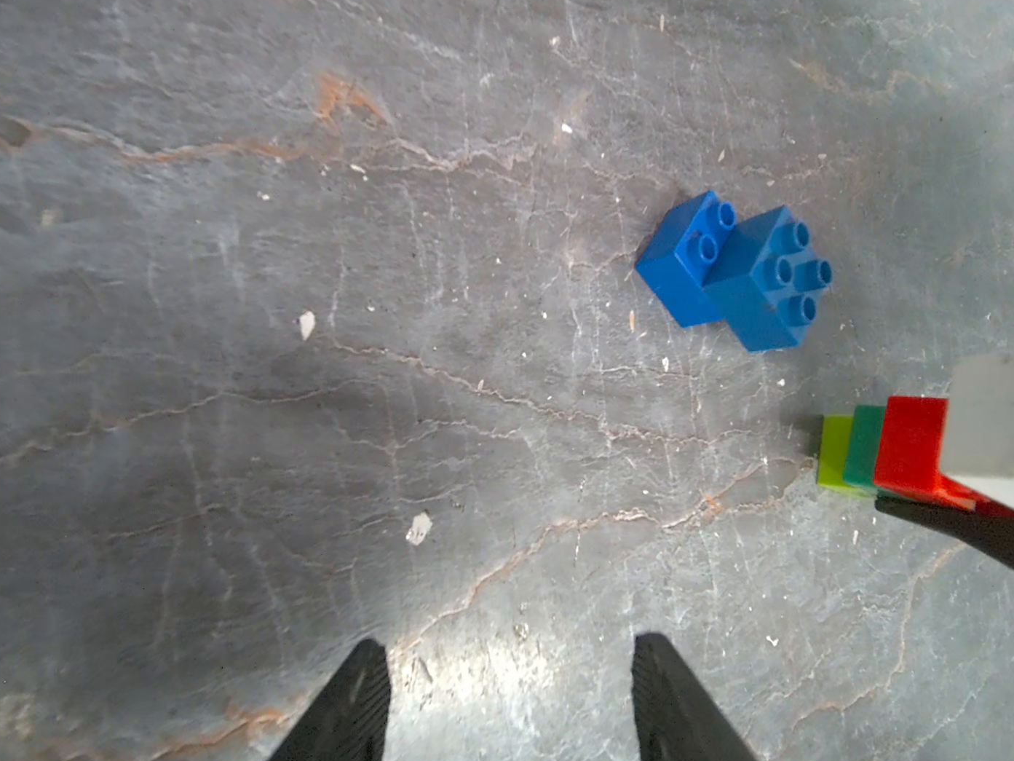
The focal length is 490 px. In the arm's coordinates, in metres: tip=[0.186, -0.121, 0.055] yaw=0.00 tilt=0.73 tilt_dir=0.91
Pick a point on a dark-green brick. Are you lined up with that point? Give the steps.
Dark-green brick: pixel (865, 447)
Where the gripper would land if it went straight down: (422, 599)
Error right in the picture ≈ 0.180 m
Error up in the picture ≈ 0.039 m
Picture right, in the arm's axes = (cos(yaw), sin(yaw)) = (cos(0.00), sin(0.00)) = (1.000, 0.000)
Picture up, in the arm's axes = (-sin(yaw), cos(yaw)) = (0.000, 1.000)
Move = error right * picture right + error up * picture up = 0.180 * (1.000, 0.000) + 0.039 * (0.000, 1.000) = (0.180, 0.039) m
Target = tip + move = (0.186, -0.121) + (0.180, 0.039) = (0.366, -0.082) m
Length of the move = sqrt(0.180^2 + 0.039^2) = 0.184 m
Lined up (within 0.02 m)? 0.184 >= 0.02, so no
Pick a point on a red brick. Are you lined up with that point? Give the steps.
Red brick: pixel (910, 442)
Where the gripper would land if it went straight down: (422, 599)
Error right in the picture ≈ 0.167 m
Error up in the picture ≈ 0.041 m
Picture right, in the arm's axes = (cos(yaw), sin(yaw)) = (cos(0.00), sin(0.00)) = (1.000, 0.000)
Picture up, in the arm's axes = (-sin(yaw), cos(yaw)) = (0.000, 1.000)
Move = error right * picture right + error up * picture up = 0.167 * (1.000, 0.000) + 0.041 * (0.000, 1.000) = (0.167, 0.041) m
Target = tip + move = (0.186, -0.121) + (0.167, 0.041) = (0.353, -0.080) m
Length of the move = sqrt(0.167^2 + 0.041^2) = 0.172 m
Lined up (within 0.02 m)? 0.172 >= 0.02, so no
